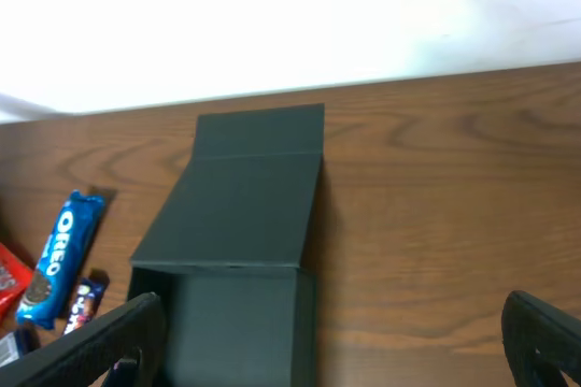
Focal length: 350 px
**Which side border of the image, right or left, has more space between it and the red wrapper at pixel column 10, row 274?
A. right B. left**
A. right

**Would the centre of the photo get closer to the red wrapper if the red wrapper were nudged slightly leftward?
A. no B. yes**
A. no

